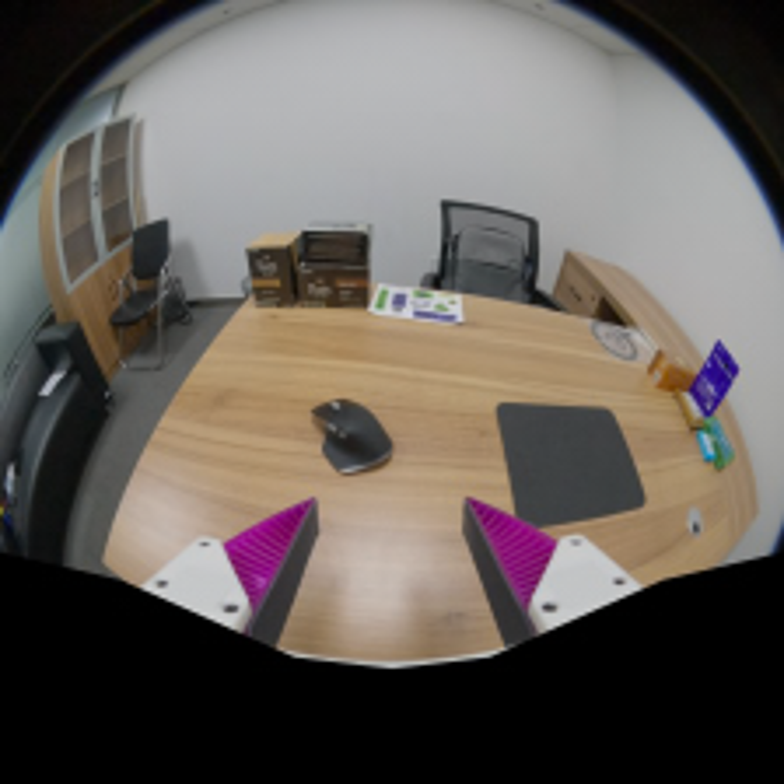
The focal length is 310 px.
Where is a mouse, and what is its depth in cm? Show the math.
Position in the image: (355, 442)
Opposite edges: (344, 401), (363, 469)
Span in the image = √((363 − 344)² + (469 − 401)²) = 71 px
Actual span ≈ 8.9 cm
Distance = focal length × actual span / span in the image = 310 × 8.9 / 71 = 38.9 cm
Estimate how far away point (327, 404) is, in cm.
40.2
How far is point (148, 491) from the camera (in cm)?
29.9
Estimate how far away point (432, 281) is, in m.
1.056
